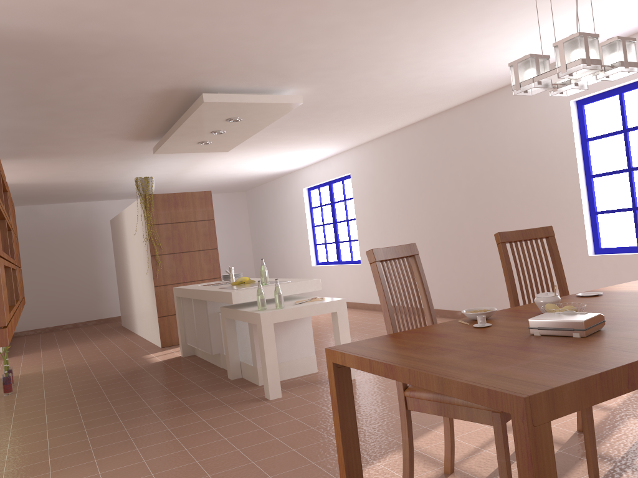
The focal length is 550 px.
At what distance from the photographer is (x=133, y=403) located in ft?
14.6

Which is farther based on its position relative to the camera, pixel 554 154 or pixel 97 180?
pixel 97 180

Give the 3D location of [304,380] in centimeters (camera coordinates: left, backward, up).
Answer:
(12, -455, -117)

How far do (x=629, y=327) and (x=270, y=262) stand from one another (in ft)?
34.1

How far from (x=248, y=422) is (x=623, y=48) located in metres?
2.93

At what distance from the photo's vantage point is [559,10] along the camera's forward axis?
378 cm

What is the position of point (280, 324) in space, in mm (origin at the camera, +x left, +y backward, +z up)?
(323, -4663, -723)

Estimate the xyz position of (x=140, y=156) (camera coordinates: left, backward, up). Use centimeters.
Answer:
(231, -715, 107)

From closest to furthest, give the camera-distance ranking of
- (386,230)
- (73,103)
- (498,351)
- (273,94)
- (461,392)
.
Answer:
(461,392), (498,351), (73,103), (273,94), (386,230)

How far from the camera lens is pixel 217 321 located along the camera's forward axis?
5439 millimetres

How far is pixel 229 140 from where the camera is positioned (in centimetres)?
611

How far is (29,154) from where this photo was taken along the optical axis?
6257 millimetres

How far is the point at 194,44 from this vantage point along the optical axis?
3.61m

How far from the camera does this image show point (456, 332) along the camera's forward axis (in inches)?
77.1

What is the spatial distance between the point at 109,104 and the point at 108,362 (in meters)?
3.24

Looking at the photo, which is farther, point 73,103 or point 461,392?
point 73,103

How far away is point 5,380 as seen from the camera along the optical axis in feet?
17.5

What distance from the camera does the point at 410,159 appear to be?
7242 mm

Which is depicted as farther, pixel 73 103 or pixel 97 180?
pixel 97 180

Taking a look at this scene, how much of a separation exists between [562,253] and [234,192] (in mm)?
8524

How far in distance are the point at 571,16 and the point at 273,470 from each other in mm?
3582

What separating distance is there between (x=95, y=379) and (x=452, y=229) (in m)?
4.30

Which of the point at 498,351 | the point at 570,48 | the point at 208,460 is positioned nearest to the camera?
the point at 498,351
